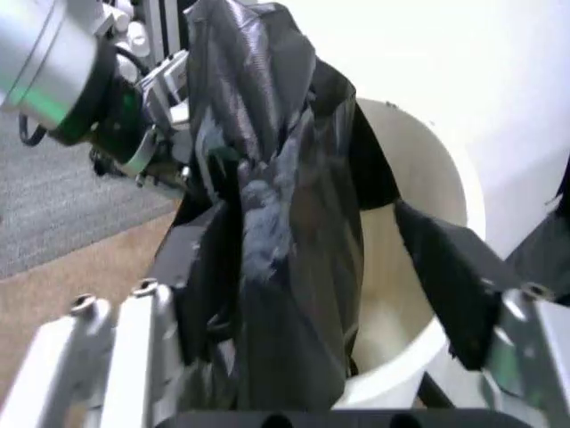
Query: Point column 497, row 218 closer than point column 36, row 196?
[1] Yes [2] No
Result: [1]
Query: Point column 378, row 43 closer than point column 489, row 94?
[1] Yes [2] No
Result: [2]
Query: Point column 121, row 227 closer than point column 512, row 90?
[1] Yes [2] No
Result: [2]
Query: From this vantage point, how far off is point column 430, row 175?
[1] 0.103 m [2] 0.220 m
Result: [2]
